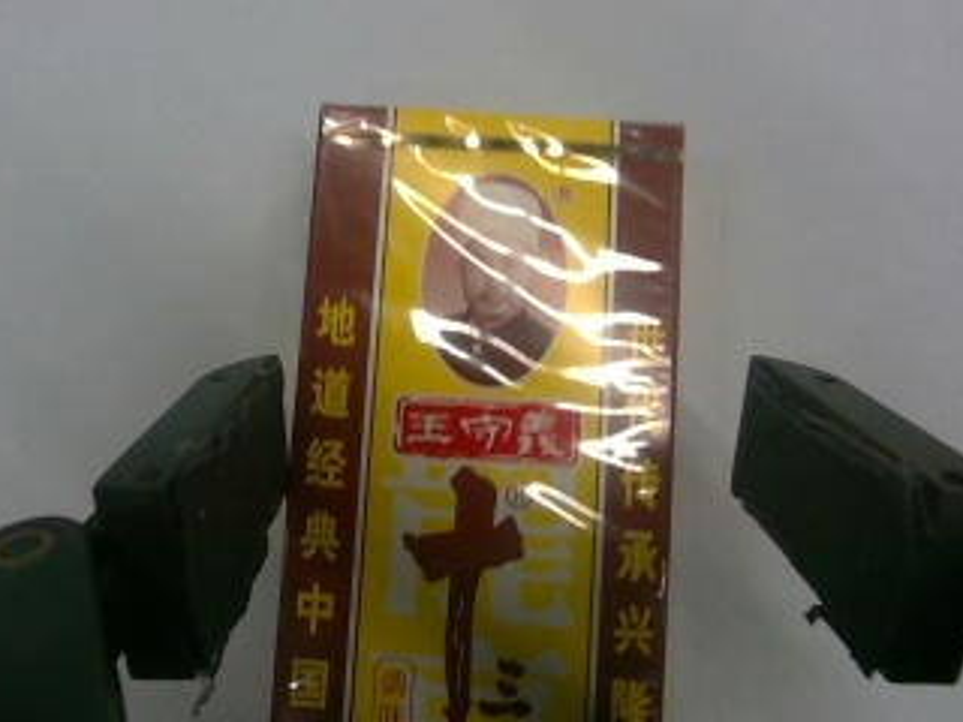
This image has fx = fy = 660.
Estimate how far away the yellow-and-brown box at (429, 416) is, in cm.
8.8
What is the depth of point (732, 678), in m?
0.125
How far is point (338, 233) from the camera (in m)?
0.088
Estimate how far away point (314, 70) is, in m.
0.134
